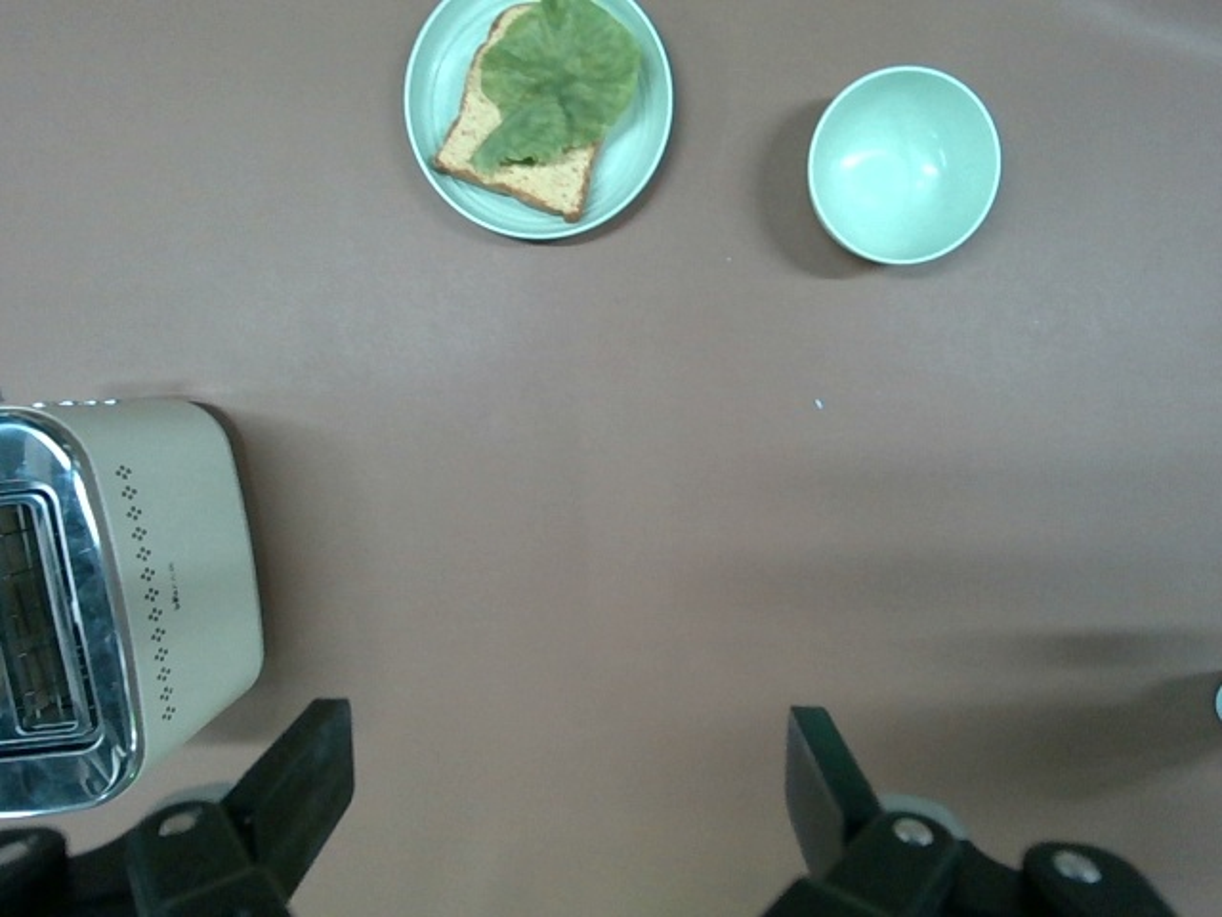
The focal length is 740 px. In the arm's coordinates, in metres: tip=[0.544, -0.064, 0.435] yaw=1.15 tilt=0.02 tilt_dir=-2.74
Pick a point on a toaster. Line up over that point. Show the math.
Toaster: pixel (136, 595)
Spot straight below the gripper: (614, 503)
Error right in the image ≈ -0.295 m
Error up in the image ≈ -0.033 m
Image right, in the arm's axes = (cos(yaw), sin(yaw)) = (cos(1.15), sin(1.15)) = (0.408, 0.913)
Image up, in the arm's axes = (-sin(yaw), cos(yaw)) = (-0.913, 0.408)
Move = error right × image right + error up × image up = -0.295 × (0.408, 0.913) + (-0.033) × (-0.913, 0.408) = (-0.090, -0.283) m
Goal = tip + move = (0.544, -0.064) + (-0.090, -0.283) = (0.454, -0.347) m
Distance to move = √((-0.090)² + (-0.283)²) = 0.297 m
Already lined up (within 0.02 m)? 0.297 ≥ 0.02, so no
